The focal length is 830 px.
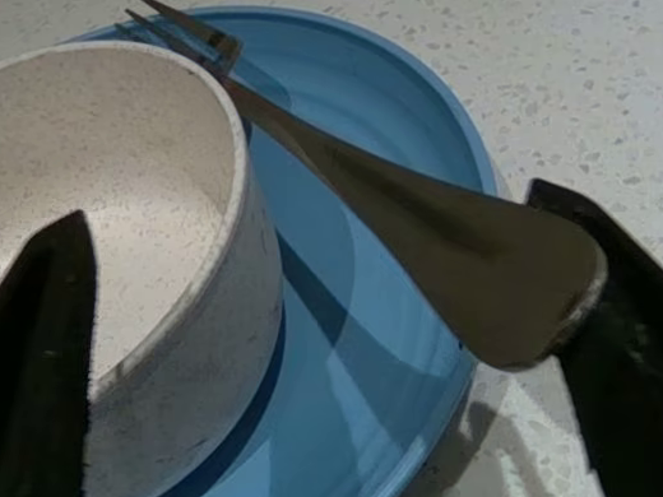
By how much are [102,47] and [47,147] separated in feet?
0.122

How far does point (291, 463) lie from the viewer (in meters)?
0.174

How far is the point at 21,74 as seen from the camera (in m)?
0.199

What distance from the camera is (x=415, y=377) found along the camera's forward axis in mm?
175

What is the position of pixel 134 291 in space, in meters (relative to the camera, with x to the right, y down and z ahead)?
(-0.052, 0.011, 0.212)

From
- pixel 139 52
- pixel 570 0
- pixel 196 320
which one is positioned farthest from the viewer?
pixel 570 0

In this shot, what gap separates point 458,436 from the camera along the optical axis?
0.179 metres

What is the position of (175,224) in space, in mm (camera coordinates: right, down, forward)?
(-43, -6, 220)

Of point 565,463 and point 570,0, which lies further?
point 570,0

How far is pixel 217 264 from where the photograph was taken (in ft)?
0.476

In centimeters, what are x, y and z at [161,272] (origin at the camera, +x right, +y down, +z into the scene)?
(-4.5, 0.6, 21.3)

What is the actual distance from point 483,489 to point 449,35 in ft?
0.496

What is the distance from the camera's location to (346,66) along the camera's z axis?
23.3 centimetres

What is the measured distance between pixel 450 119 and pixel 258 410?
0.082m

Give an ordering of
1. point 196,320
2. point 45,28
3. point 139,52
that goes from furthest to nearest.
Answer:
point 45,28 > point 139,52 > point 196,320

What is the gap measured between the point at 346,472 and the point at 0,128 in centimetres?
12.3

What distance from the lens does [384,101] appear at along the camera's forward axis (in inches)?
8.84

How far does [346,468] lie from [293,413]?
0.019 metres

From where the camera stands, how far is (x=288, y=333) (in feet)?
0.641

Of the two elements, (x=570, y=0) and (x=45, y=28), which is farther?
(x=45, y=28)

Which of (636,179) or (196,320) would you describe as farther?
(636,179)

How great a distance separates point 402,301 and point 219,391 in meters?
0.050

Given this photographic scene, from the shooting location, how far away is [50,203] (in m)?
0.226
